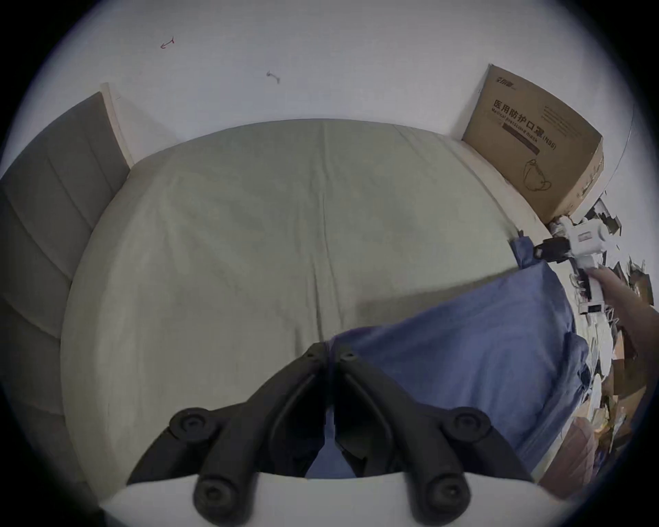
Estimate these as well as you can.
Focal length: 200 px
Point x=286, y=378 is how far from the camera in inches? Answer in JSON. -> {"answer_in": 2.8}
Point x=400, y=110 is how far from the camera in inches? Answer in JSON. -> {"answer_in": 23.3}
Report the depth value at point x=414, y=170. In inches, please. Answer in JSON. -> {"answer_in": 16.1}
